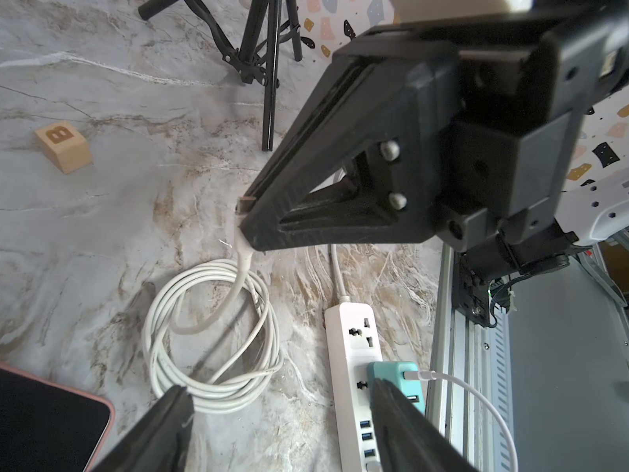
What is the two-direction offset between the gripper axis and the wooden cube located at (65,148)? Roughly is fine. Left 8 inches, up 2 inches.
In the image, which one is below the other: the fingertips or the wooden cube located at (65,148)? The fingertips.
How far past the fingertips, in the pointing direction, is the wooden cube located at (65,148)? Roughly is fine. 8 inches.
